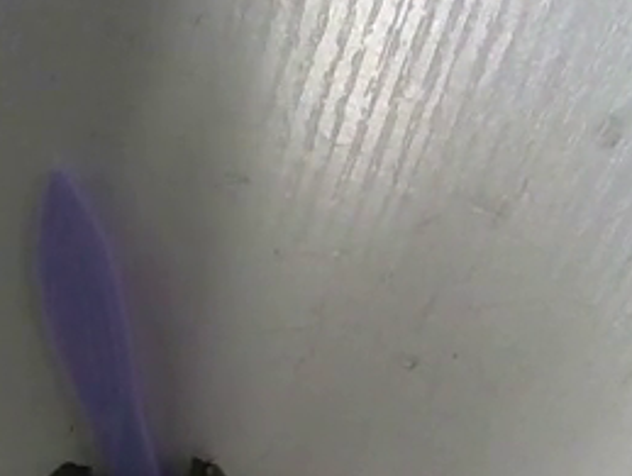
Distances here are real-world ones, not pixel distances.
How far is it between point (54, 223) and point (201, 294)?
0.074ft

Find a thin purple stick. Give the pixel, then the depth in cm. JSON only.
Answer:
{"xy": [81, 303], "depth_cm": 13.2}

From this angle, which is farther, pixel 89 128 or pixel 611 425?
pixel 611 425

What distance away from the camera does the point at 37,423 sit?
13.7 centimetres

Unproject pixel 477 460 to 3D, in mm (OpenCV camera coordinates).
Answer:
(24, 34, 147)

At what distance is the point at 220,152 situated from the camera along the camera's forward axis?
0.423ft

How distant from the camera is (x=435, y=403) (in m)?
0.143

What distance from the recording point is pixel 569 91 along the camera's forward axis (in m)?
0.132

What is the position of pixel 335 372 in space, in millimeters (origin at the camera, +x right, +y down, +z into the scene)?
(3, 20, 140)

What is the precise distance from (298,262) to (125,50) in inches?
1.44

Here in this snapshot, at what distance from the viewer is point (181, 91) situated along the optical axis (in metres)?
0.126

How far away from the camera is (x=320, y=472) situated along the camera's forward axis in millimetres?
144

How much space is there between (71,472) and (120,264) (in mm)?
32

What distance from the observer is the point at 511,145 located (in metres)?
0.133

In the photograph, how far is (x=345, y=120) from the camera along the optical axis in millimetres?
130

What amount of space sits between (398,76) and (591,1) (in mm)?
25
